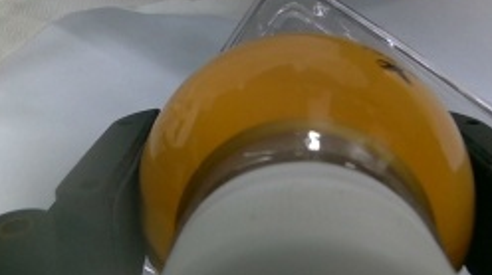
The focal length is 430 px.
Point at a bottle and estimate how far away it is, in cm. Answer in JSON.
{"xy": [308, 179], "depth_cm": 6.1}
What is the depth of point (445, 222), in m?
0.075
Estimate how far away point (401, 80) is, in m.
0.079
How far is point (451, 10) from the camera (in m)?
0.191
